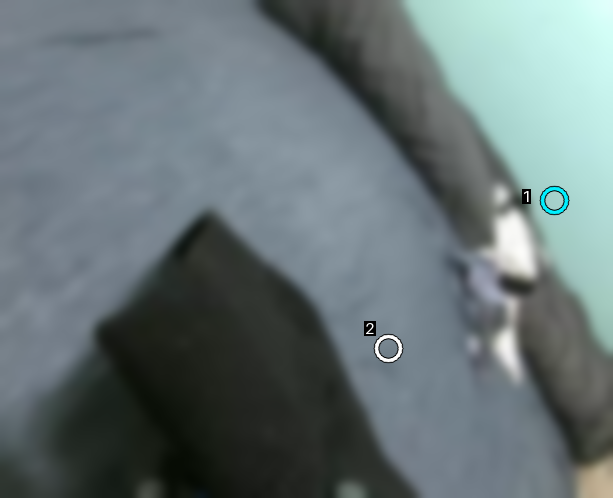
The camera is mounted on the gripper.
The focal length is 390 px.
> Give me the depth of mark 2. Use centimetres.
40.5 centimeters.
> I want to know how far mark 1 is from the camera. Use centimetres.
102.6 centimeters.
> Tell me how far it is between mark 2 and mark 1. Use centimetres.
96.9 centimeters.
